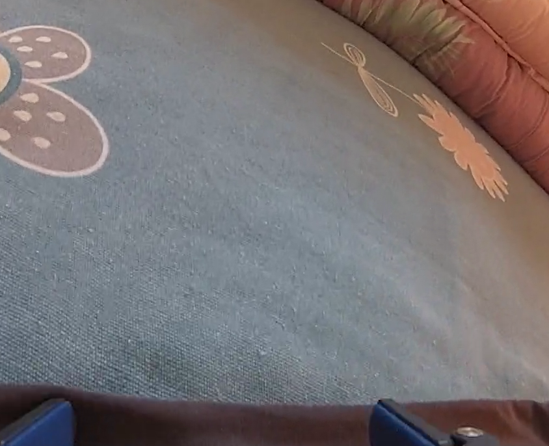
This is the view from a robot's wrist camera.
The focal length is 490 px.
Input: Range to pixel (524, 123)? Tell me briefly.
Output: Approximately 611 millimetres.
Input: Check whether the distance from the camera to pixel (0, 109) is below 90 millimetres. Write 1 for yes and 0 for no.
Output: 0
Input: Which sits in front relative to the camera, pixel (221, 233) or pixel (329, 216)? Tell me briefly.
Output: The nearer one is pixel (221, 233).
